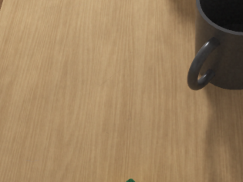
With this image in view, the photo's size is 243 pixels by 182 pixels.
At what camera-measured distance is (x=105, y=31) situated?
392 mm

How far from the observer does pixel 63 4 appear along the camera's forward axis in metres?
0.44

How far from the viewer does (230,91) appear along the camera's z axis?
1.010ft

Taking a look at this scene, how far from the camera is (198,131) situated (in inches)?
11.53

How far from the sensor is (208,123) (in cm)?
29.5

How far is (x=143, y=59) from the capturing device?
0.35m

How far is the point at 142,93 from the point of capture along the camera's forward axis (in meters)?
0.33

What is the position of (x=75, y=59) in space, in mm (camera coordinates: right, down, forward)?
(-61, -40, 381)

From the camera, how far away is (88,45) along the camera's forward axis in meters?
0.39

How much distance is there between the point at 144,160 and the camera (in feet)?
0.95
